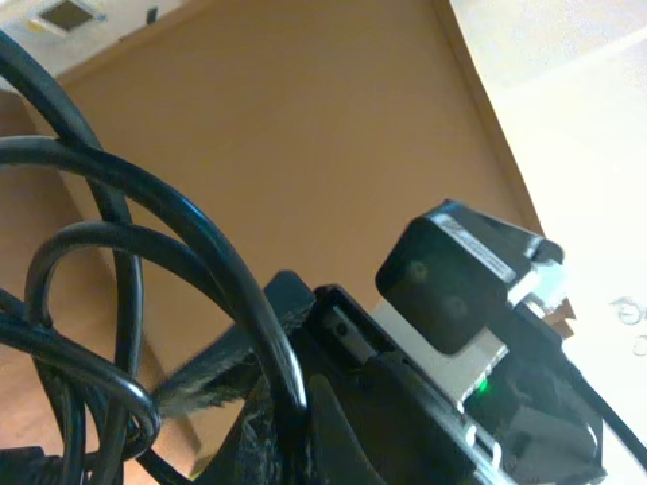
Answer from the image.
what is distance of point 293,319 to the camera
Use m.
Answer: Roughly 0.183 metres
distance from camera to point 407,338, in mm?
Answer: Roughly 189 millimetres
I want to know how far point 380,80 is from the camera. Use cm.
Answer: Roughly 82.5 centimetres
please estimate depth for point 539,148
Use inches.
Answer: Roughly 86.6 inches
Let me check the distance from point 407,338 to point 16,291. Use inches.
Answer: Roughly 25.1 inches
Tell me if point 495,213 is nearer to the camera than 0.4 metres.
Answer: No
